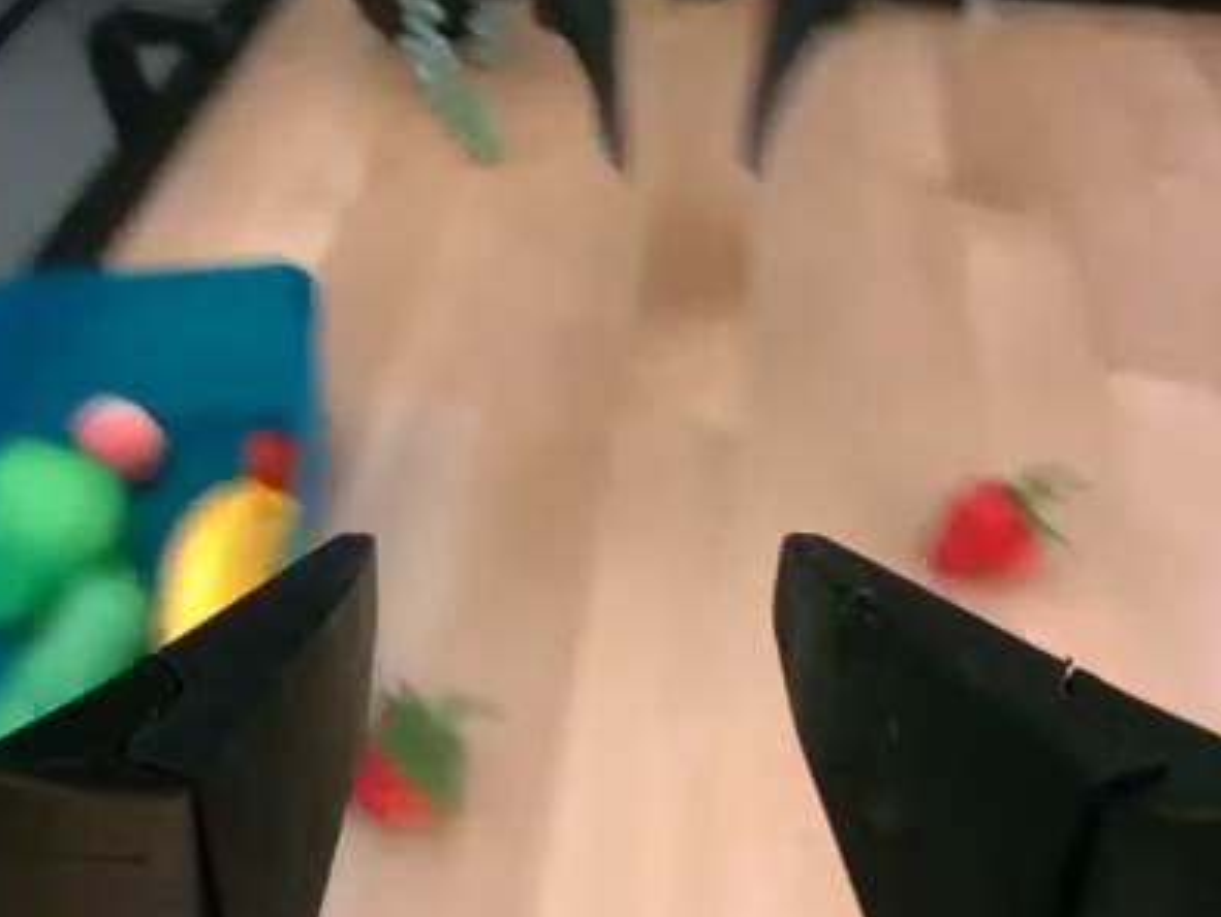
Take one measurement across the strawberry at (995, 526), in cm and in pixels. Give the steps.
True size ≈ 3.6 cm
Edge pixels: (938, 530), (1049, 524)
Size in the image = √((1049 − 938)² + (530 − 524)²) = 111 px
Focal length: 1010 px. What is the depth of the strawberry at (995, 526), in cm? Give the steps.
Depth = focal length × true size ÷ size in the image = 1010 × 3.6 ÷ 111 = 32.8 cm
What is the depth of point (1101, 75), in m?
0.534
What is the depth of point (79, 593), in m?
0.309
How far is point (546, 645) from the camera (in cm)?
32.6
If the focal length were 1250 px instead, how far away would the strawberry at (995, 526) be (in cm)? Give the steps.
Depth = focal length × true size ÷ size in the image = 1250 × 3.6 ÷ 111 = 40.5 cm
